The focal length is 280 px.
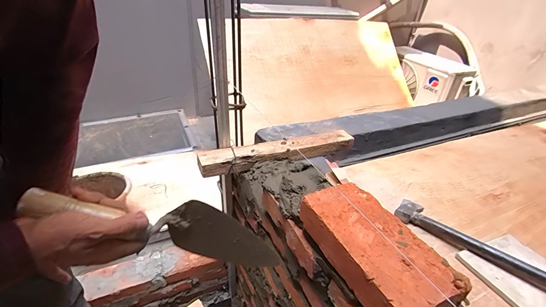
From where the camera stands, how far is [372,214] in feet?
1.254

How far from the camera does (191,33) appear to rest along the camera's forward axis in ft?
5.468

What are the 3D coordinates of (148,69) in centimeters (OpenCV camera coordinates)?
(-78.3, -53.1, 177.9)

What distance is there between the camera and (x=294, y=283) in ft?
1.693

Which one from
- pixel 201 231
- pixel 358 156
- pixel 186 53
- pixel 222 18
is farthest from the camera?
pixel 186 53

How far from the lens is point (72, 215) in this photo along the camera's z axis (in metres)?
0.282

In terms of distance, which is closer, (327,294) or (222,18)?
(327,294)

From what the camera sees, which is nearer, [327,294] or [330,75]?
[327,294]

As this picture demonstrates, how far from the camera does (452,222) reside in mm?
569

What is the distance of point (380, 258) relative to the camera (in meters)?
0.321

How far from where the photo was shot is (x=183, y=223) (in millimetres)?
373

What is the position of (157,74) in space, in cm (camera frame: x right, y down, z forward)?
(-73.4, -50.4, 179.3)

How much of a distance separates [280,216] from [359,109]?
121.3 cm

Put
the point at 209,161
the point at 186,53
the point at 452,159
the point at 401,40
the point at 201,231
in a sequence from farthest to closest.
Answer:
the point at 401,40 → the point at 186,53 → the point at 452,159 → the point at 209,161 → the point at 201,231

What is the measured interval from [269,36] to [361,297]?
1293mm

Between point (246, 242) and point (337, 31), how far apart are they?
1.404 meters

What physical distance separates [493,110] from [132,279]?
1.504m

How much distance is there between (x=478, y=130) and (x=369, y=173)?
78.8 cm

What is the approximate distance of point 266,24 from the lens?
1.374m

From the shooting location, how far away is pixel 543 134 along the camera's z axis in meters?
1.046

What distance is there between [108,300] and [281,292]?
1.886 feet

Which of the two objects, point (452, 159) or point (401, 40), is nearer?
point (452, 159)

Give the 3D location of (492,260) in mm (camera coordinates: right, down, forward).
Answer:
(362, 177, 465)
